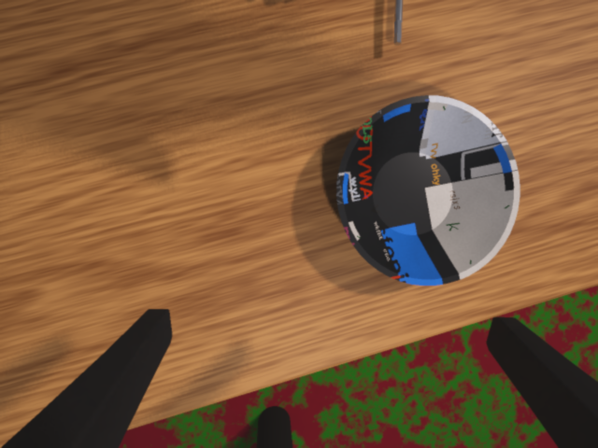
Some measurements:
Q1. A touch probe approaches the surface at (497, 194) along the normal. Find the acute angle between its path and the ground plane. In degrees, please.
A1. 45 degrees

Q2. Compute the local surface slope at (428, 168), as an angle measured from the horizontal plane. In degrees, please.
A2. 0 degrees

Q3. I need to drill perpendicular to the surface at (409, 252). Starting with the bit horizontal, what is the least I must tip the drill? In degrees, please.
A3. 46 degrees

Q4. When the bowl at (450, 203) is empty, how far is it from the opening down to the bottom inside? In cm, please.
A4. 1.8 cm

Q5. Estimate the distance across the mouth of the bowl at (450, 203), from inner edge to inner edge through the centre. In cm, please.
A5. 7.9 cm

